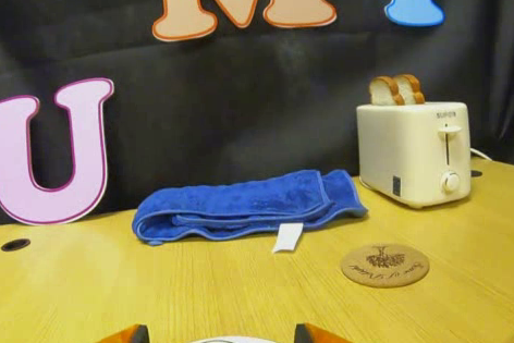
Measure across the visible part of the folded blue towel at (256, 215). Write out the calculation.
True span ≈ 32.3 cm
Opposite edges: (134, 232), (360, 201)
Span in the image = √((360 − 134)² + (232 − 201)²) = 228 px
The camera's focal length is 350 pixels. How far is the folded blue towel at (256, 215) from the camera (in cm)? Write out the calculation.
Distance = focal length × true span ÷ span in the image = 350 × 32.3 ÷ 228 = 49.6 cm
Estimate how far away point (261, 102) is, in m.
0.582
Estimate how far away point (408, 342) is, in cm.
20.3
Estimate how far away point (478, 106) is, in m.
0.583
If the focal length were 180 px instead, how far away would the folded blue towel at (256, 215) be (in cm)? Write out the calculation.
Distance = focal length × true span ÷ span in the image = 180 × 32.3 ÷ 228 = 25.5 cm
